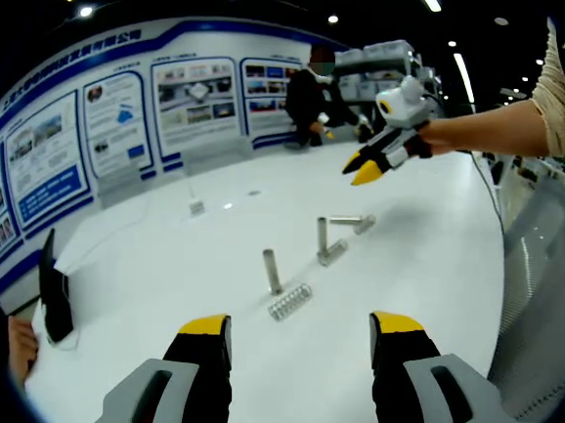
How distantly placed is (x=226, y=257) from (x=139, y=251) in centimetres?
21.6

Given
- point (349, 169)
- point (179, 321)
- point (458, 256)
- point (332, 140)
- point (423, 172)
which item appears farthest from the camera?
point (332, 140)

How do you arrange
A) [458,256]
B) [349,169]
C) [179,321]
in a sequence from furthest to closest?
[349,169] → [458,256] → [179,321]

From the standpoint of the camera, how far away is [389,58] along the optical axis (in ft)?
5.292

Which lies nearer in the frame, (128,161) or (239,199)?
(239,199)

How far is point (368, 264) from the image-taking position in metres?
0.252

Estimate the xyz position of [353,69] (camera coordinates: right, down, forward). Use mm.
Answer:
(927, -1962, 2240)

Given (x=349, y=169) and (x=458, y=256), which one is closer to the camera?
(x=458, y=256)

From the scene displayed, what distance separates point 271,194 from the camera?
54.7 cm

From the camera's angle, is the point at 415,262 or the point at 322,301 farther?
the point at 415,262

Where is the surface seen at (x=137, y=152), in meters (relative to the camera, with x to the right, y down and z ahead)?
(-1.413, -0.575, 1.594)

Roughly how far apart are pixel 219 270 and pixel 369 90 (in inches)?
103.95

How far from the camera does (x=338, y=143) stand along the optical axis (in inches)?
58.74

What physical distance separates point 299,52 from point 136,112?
7.132 ft

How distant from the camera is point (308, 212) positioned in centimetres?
42.1

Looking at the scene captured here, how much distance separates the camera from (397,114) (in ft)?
0.832

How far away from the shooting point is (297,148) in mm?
1162

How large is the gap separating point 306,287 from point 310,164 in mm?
704

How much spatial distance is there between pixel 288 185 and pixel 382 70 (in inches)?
103.59

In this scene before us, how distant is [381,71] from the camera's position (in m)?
2.076

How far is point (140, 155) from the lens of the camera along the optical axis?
1621 millimetres

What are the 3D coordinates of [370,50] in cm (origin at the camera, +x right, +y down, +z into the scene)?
(101.1, -196.3, 176.2)

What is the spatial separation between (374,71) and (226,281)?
303.4 cm
